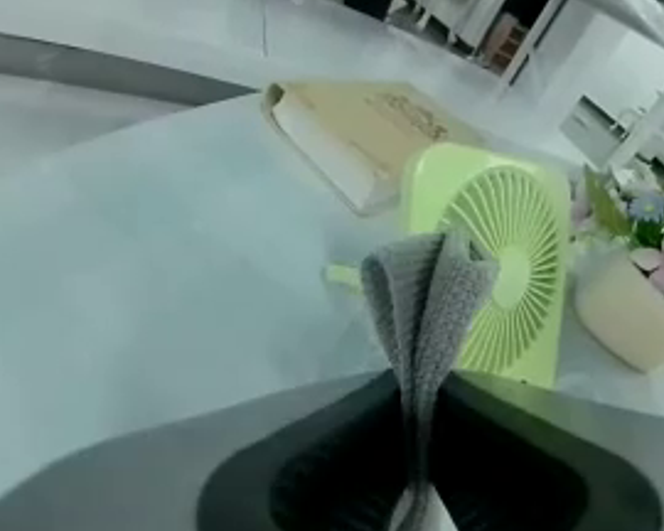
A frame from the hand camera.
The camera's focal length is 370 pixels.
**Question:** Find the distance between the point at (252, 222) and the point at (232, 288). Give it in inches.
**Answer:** roughly 2 inches

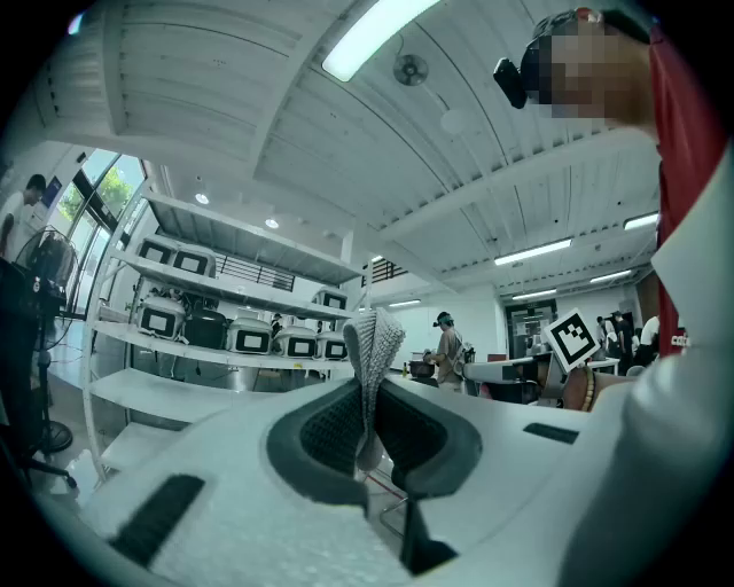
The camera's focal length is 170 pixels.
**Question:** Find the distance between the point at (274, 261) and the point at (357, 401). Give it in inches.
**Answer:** roughly 71 inches

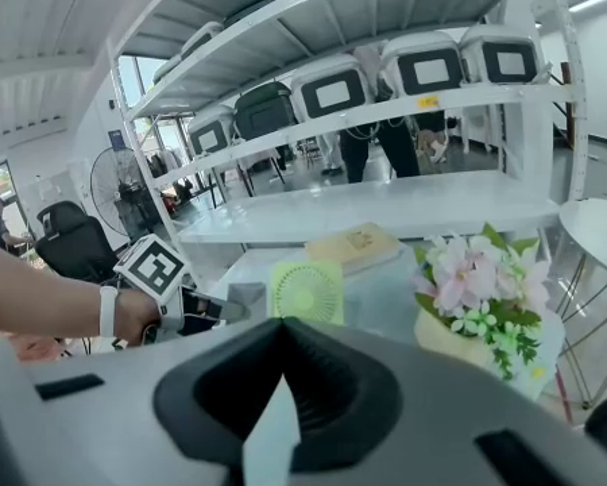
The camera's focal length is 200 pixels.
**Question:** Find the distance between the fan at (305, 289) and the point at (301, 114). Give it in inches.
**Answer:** roughly 28 inches

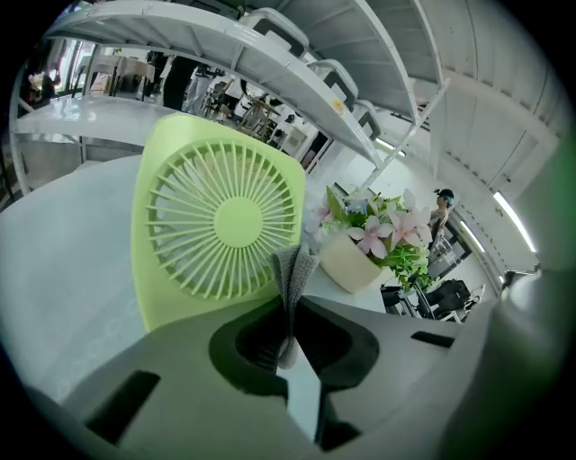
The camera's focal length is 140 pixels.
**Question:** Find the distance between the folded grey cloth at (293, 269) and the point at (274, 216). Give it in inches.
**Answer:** roughly 2 inches

